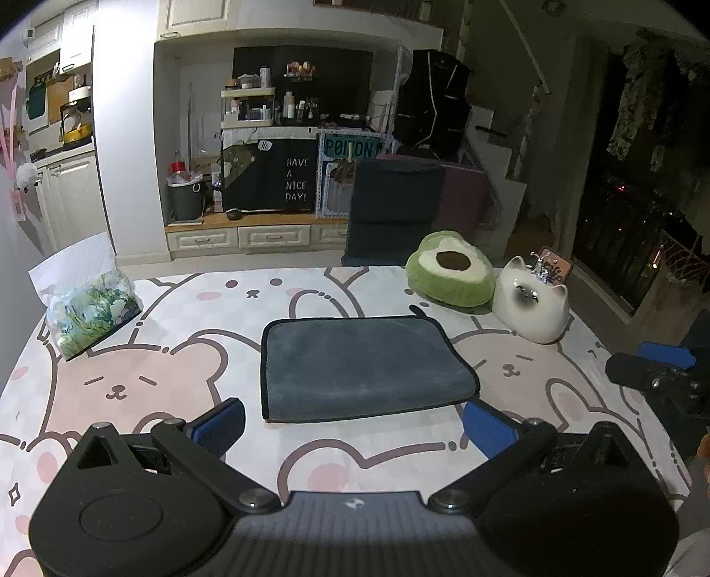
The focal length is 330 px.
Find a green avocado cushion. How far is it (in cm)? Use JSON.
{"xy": [451, 275], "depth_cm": 57.2}
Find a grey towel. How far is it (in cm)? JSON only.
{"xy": [362, 365], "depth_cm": 46.8}
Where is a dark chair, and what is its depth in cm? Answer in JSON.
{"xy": [394, 208], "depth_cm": 125.2}
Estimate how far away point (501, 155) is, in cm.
196.6
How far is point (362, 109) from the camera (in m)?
2.004
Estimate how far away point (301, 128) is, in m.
1.734
